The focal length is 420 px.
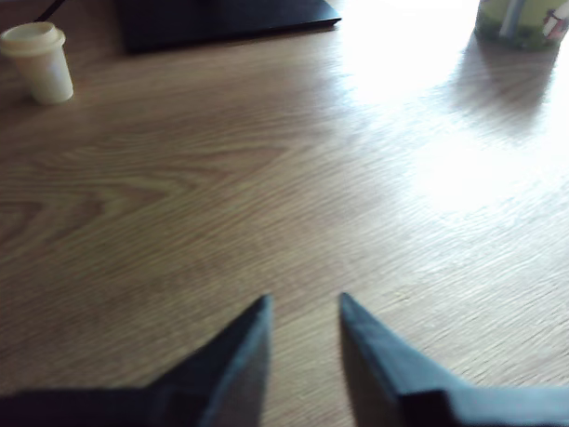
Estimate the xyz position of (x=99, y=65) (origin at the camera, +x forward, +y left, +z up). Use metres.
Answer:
(0.313, 0.137, 0.110)

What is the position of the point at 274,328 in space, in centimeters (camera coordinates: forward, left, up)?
(16.6, 0.4, -4.5)

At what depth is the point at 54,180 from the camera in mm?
224

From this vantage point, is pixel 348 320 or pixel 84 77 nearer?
pixel 348 320

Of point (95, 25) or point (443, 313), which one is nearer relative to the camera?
point (443, 313)

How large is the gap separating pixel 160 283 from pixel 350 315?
97 millimetres

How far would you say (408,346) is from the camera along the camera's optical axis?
95 mm

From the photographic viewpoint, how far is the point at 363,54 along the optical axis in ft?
1.077

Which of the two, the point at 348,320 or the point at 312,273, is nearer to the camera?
the point at 348,320

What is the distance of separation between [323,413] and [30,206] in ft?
0.559

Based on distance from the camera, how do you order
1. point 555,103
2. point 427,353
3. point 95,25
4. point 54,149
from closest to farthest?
point 427,353 → point 54,149 → point 555,103 → point 95,25

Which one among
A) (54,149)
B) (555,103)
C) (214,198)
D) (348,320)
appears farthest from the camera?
(555,103)

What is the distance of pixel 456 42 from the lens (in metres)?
0.343

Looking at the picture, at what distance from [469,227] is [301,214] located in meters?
0.080

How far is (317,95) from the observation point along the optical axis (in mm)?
287

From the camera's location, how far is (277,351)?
15.9 cm

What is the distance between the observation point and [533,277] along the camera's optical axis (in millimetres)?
183

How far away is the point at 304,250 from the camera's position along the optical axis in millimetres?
193

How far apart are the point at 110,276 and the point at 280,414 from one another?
9.2 centimetres

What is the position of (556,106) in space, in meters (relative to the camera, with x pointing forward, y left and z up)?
(0.276, -0.176, 0.070)

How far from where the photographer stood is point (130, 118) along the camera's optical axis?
26.5 cm

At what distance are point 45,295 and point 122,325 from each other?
0.123ft

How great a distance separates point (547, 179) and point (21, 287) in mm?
259
